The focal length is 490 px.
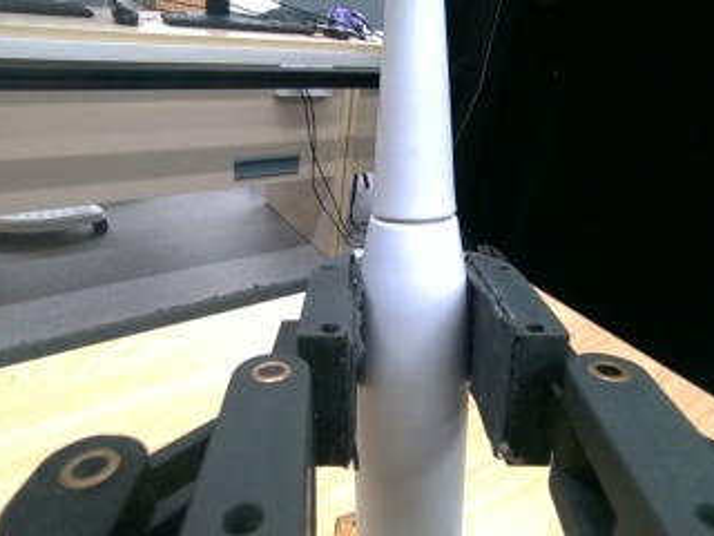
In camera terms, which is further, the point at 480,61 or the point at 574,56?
the point at 480,61

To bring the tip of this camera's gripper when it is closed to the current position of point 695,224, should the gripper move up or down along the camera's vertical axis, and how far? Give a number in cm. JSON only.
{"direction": "up", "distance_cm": 8.7}

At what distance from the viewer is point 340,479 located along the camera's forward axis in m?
0.31

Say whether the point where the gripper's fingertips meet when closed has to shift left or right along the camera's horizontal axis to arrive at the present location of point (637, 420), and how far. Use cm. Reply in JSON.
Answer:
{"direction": "right", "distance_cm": 2.5}

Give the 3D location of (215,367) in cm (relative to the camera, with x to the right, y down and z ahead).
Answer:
(-11.4, 8.0, 38.9)

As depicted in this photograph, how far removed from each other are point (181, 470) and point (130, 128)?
4.202ft

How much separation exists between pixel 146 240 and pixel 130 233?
75 mm

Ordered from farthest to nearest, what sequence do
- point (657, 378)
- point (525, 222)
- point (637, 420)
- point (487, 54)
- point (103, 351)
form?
point (525, 222), point (487, 54), point (657, 378), point (103, 351), point (637, 420)

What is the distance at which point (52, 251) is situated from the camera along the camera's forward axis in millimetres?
1536

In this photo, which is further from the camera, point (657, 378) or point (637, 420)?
point (657, 378)

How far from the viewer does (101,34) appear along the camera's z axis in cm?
100.3

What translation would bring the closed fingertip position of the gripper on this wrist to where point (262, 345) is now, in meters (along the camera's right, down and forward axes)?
(-0.092, 0.059, 0.305)

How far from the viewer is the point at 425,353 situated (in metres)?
0.09

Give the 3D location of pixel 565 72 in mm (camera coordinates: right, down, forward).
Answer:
(464, -434, 1068)

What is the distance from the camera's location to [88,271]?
146.5 cm

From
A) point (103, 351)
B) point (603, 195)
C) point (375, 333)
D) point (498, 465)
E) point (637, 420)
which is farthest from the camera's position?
point (603, 195)

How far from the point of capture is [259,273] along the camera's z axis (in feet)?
5.14

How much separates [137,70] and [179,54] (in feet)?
0.48

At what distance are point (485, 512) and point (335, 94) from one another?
4.387 feet

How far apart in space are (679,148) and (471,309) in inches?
39.23

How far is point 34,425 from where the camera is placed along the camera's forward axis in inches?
12.66

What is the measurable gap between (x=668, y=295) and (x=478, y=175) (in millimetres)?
560

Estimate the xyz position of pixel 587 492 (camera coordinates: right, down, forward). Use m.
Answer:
(0.032, 0.031, 0.066)

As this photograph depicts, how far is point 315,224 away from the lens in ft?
5.77

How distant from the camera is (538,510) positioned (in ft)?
1.01

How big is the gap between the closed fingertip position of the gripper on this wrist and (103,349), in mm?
357

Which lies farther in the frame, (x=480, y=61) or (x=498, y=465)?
(x=480, y=61)
